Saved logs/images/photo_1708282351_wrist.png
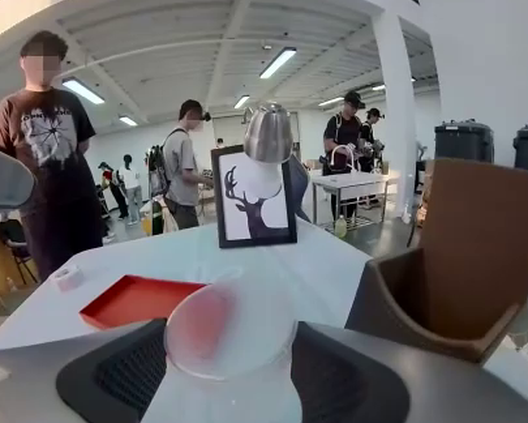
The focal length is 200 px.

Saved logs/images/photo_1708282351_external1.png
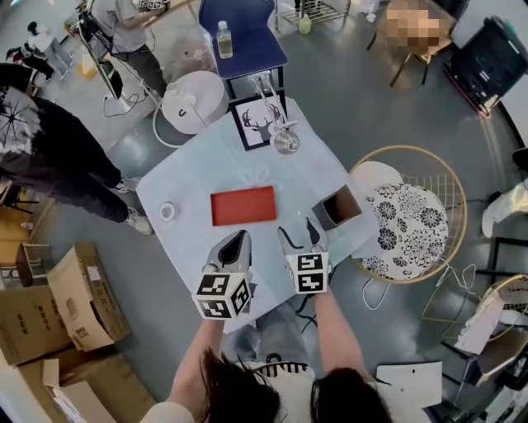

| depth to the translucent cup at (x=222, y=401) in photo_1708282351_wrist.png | 11 cm |
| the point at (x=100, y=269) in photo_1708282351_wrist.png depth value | 31 cm |
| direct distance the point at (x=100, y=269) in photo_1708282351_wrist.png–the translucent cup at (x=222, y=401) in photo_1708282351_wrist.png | 36 cm |
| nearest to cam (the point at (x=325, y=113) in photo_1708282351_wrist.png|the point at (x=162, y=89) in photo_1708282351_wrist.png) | The point at (x=162, y=89) in photo_1708282351_wrist.png |
